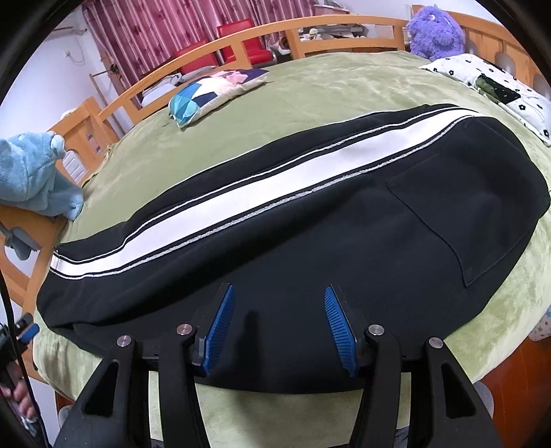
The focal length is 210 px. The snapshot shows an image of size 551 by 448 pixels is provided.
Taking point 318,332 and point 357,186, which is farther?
point 357,186

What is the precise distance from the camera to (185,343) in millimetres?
69

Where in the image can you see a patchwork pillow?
(210, 91)

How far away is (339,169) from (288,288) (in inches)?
5.38

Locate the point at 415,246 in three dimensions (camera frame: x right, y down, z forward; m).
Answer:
(0.115, 0.010, 0.153)

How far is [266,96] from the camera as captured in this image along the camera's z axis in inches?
20.45

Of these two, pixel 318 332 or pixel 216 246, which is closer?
pixel 318 332

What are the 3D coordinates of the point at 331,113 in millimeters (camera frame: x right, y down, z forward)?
(102, -239, 360)

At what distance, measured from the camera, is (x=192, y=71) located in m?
1.345

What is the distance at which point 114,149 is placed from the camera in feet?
2.673

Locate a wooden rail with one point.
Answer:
(241, 41)

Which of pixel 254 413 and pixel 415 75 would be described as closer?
pixel 254 413

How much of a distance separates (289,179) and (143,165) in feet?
1.594

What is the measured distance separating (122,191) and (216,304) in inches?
20.39

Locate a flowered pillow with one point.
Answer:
(499,85)

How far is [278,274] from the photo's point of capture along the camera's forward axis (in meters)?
0.174

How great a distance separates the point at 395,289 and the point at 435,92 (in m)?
0.583

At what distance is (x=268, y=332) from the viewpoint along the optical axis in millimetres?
148

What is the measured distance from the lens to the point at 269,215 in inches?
7.70

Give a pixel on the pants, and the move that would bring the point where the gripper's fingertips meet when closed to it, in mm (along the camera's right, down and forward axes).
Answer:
(344, 241), offset (55, -31, 47)

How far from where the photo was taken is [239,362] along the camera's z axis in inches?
5.51

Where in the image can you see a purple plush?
[434,31]
